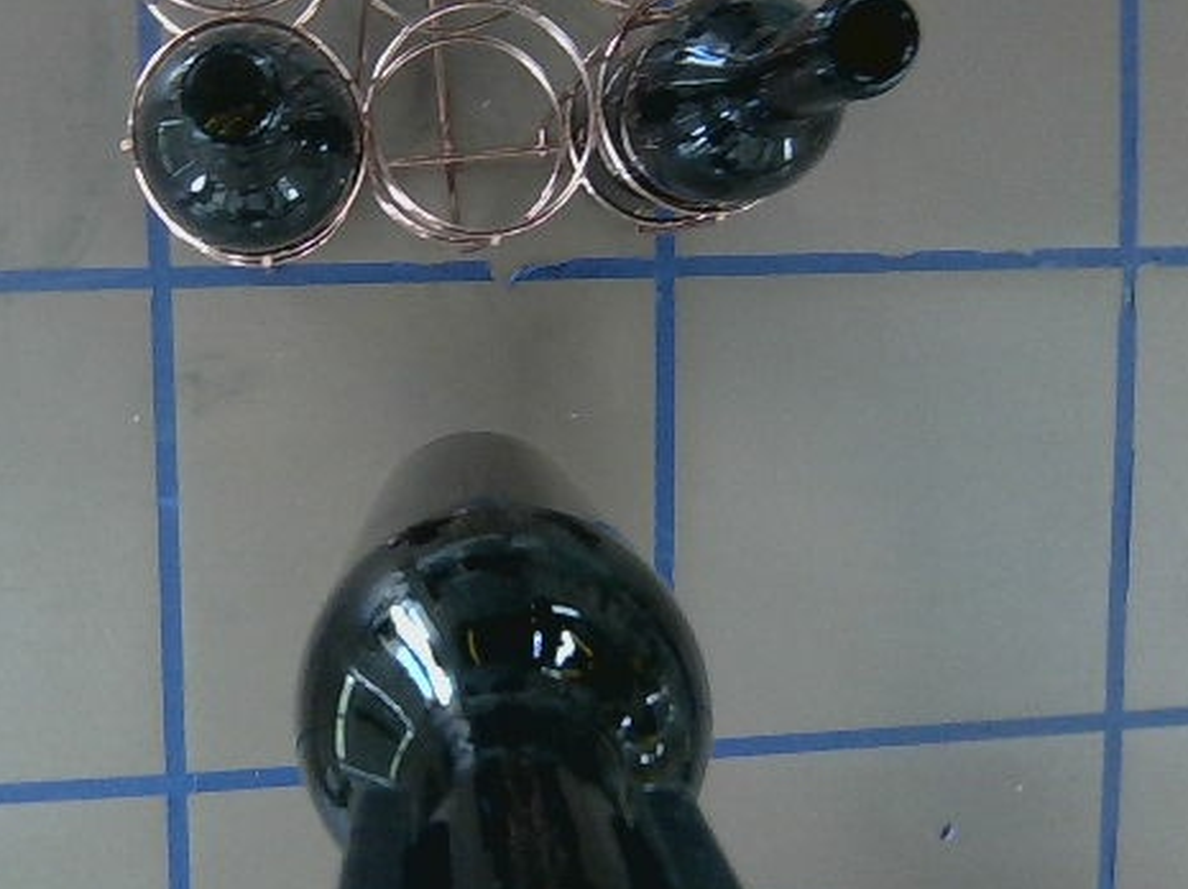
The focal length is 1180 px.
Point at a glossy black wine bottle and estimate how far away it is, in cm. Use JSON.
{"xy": [721, 103], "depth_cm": 38.5}
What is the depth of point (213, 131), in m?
0.293
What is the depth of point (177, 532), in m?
0.554
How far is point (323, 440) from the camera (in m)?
0.557
